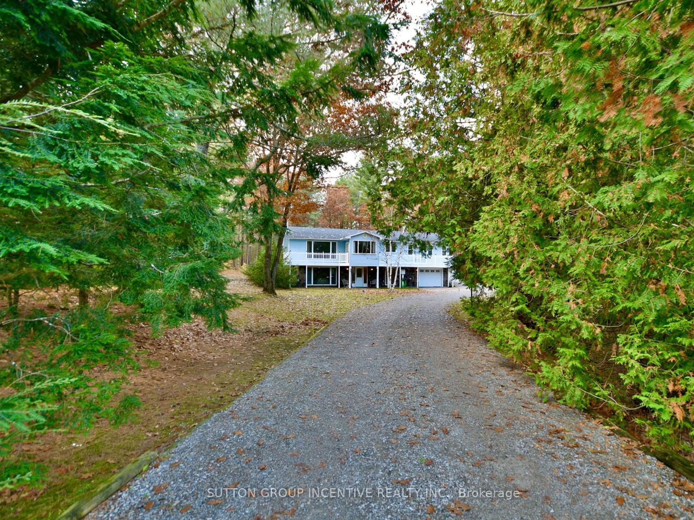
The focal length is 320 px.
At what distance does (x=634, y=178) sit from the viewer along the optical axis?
342 cm

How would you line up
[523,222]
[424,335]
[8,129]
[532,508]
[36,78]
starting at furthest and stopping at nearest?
[424,335] > [523,222] > [36,78] > [532,508] > [8,129]

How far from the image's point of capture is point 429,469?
349 cm

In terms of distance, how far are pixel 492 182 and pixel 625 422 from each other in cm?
478

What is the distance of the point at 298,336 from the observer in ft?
33.8

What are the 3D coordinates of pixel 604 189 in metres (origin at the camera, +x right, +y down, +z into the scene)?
(3.11, -0.85, 3.66)

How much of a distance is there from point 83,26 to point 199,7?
11.7 feet

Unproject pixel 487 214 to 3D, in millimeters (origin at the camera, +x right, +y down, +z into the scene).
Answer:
(2832, -905, 6202)

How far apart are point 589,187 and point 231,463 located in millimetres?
6352

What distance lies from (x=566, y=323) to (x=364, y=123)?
30.7ft

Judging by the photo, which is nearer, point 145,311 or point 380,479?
point 380,479

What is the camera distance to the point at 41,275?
3.54 meters

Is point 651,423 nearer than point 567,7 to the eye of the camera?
No

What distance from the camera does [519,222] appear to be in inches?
216

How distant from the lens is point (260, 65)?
237 inches

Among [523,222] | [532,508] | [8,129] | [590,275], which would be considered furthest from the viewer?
[523,222]

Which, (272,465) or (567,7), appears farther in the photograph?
(272,465)

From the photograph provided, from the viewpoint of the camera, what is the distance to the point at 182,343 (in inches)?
351

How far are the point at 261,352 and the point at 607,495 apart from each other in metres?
7.43

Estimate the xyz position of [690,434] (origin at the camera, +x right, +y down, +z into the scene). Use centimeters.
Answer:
(381, 193, 331)

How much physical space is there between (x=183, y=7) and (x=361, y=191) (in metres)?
24.9

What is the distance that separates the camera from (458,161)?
24.8ft

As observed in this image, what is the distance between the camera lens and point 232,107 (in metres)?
7.21
